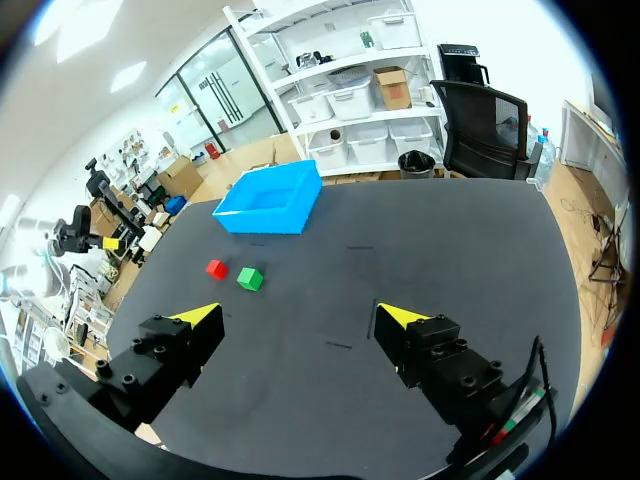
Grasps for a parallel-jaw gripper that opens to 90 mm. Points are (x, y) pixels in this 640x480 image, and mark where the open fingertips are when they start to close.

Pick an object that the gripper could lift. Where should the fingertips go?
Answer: [[238, 298], [254, 264]]

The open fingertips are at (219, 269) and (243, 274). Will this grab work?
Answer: No

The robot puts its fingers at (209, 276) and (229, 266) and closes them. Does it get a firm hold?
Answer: Yes

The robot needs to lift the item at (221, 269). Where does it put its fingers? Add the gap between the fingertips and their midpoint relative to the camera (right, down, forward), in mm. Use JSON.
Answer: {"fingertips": [[211, 281], [227, 261]], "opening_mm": 57, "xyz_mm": [-191, 81, 424]}

